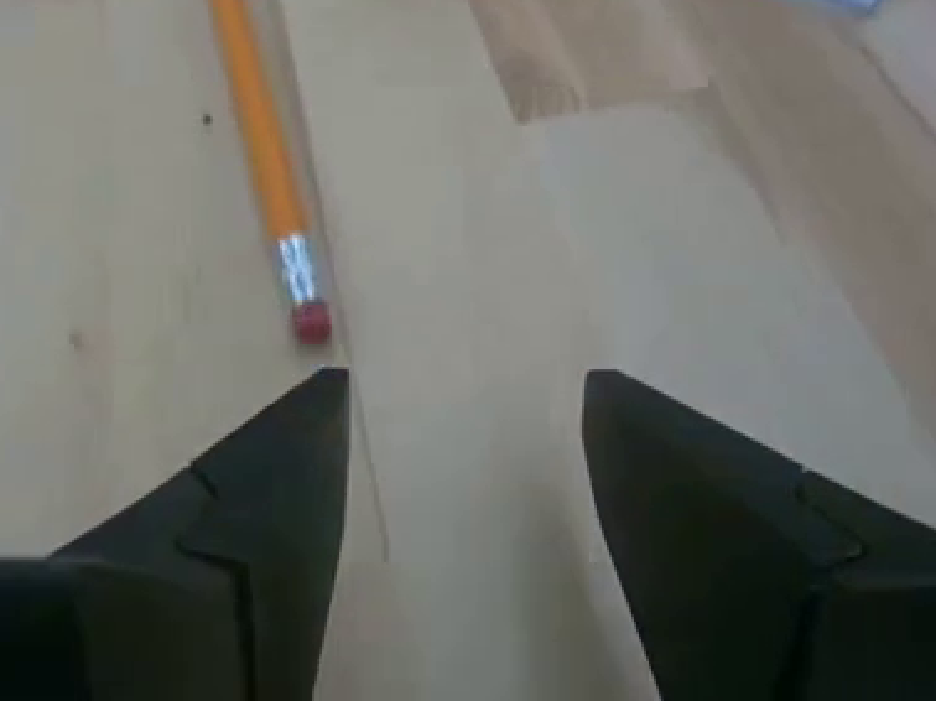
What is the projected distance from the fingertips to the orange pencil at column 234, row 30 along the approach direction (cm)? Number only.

9.6

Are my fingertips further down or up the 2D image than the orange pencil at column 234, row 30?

Down

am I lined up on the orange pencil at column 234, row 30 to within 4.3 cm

No

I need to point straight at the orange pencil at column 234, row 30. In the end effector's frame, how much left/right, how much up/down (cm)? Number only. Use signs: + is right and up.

(-4.7, 3.9)

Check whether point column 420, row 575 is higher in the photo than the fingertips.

No

